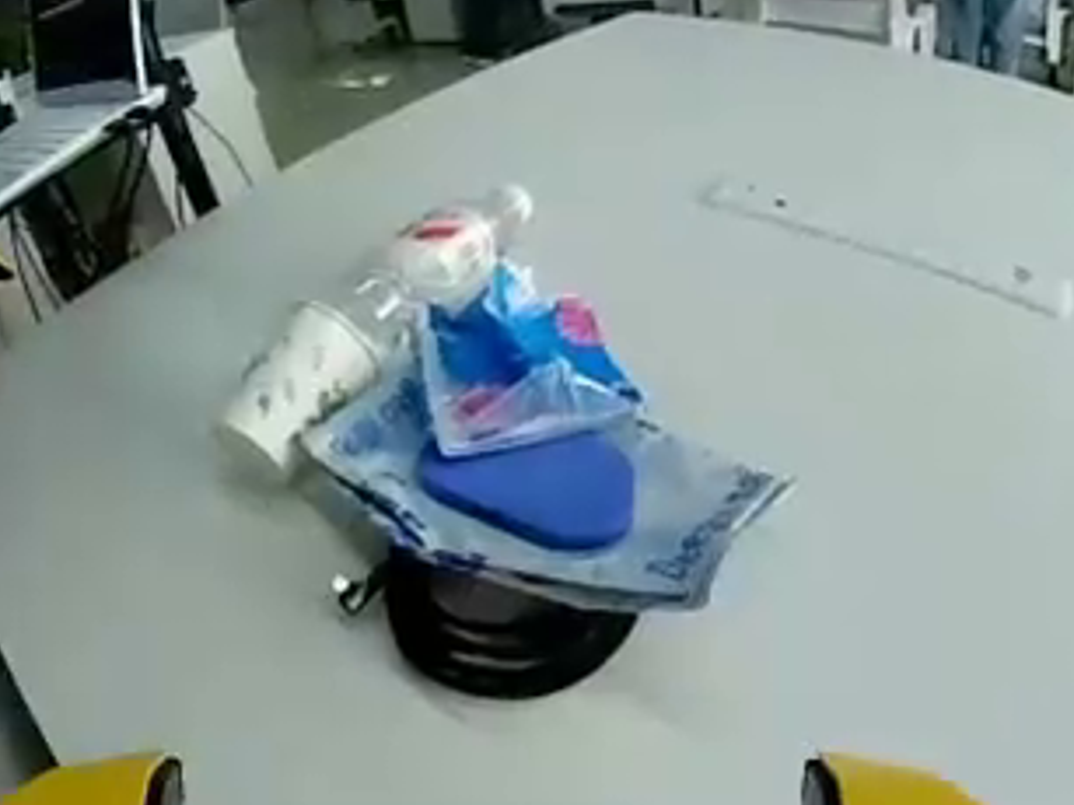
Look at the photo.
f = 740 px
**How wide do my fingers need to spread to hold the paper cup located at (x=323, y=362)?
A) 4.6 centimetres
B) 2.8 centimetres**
A

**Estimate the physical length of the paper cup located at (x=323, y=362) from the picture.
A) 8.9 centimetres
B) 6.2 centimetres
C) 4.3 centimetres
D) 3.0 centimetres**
A

